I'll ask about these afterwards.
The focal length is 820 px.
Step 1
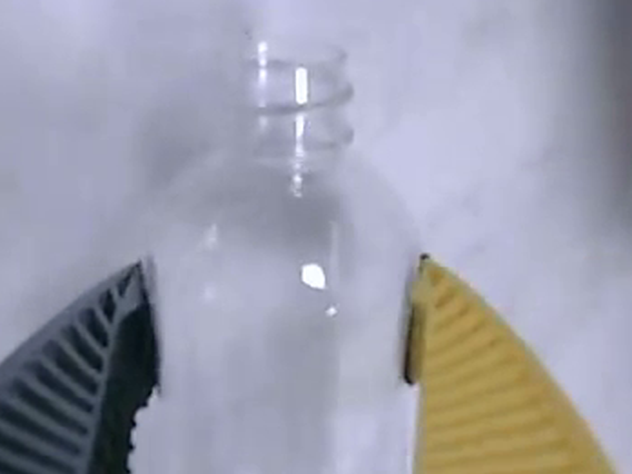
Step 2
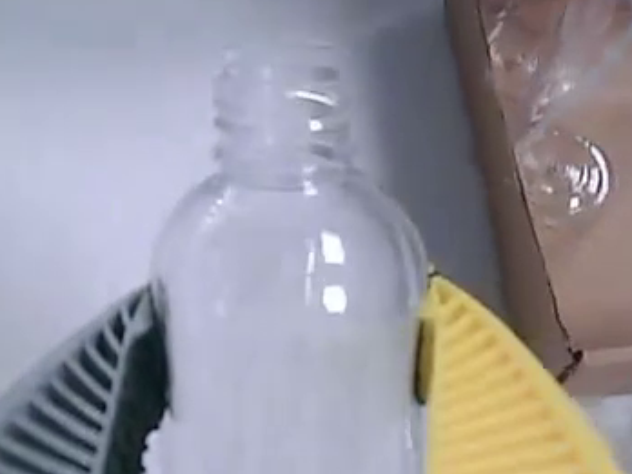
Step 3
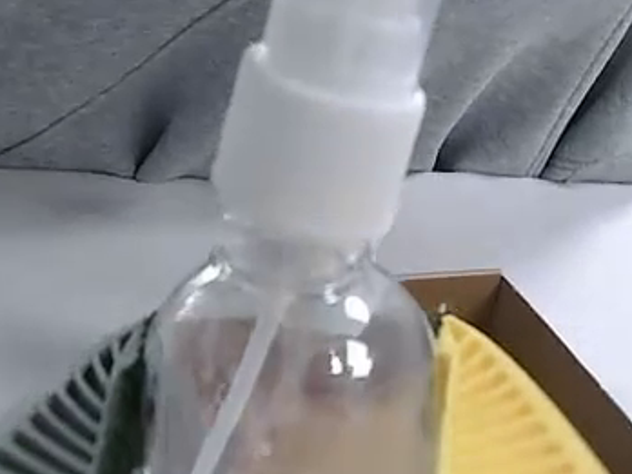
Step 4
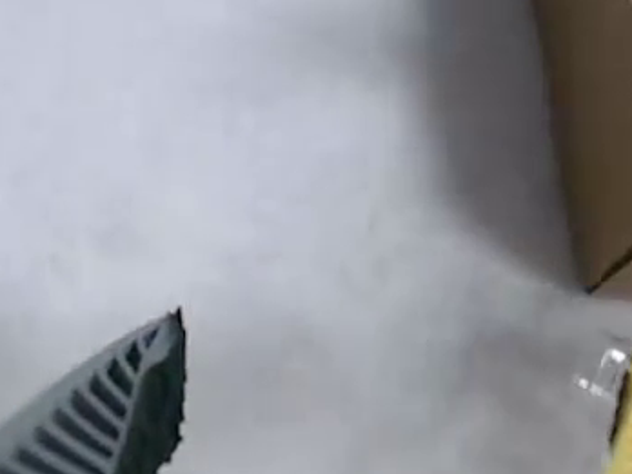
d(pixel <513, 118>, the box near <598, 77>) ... 31mm
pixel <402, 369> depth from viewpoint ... 197mm
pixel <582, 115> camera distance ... 220mm
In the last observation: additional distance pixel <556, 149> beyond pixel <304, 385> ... 43mm
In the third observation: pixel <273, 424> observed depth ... 106mm
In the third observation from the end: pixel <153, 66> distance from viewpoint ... 307mm
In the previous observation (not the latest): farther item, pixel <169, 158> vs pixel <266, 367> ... pixel <169, 158>
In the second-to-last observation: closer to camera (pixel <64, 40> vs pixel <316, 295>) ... pixel <316, 295>
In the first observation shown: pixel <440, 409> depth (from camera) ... 105mm
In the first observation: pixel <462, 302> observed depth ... 122mm
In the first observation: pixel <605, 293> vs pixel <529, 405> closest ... pixel <529, 405>
